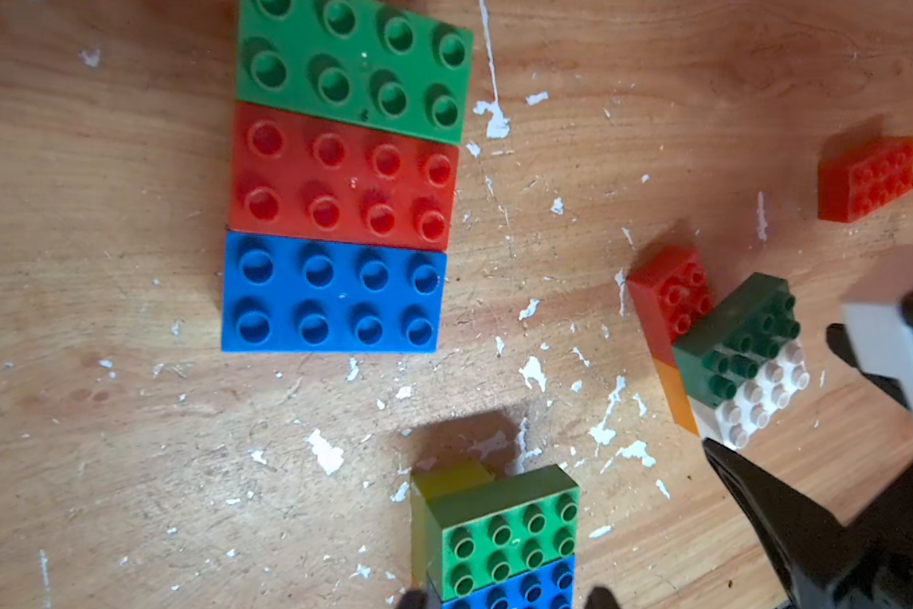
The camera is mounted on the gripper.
- To push the blue brick at [309, 297] out of the shot without it ever being centred, should the camera turn left or right? Format: JSON
- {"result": "right"}
- Once the photo is flipped top to bottom, which side of the frame holds the blue brick at [309, 297], left or right? Format: JSON
- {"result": "left"}
- In 'from the camera, the lime brick at [490, 530] is on the ___ of the dark green lego brick at [341, 58]', which option is incorrect, right or left? Format: JSON
- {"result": "left"}
- Suppose someone exchanges the positions of the dark green lego brick at [341, 58] and the lime brick at [490, 530]; where would the lime brick at [490, 530] sit relative to the dark green lego brick at [341, 58] in the photo, right or left? Format: JSON
- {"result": "left"}
- If you scatter-plot the objects' pixel coordinates on matplotlib's default y-up axes without inverting them, which of the dark green lego brick at [341, 58] or the lime brick at [490, 530] is plotted lower? Format: JSON
- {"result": "the dark green lego brick"}
